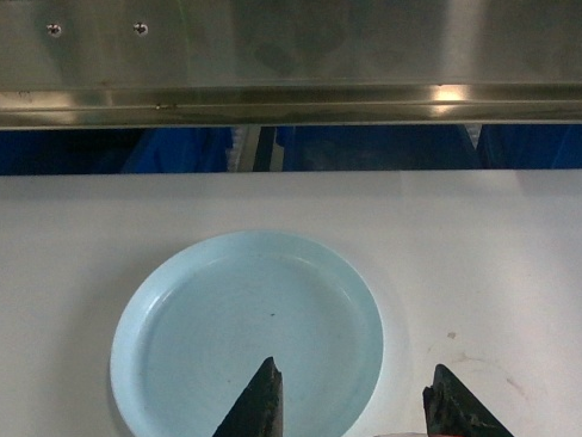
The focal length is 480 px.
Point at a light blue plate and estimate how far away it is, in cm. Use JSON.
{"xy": [242, 299], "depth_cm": 36.2}
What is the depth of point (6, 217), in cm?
42.6
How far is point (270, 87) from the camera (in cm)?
34.5
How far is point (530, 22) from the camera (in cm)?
30.8
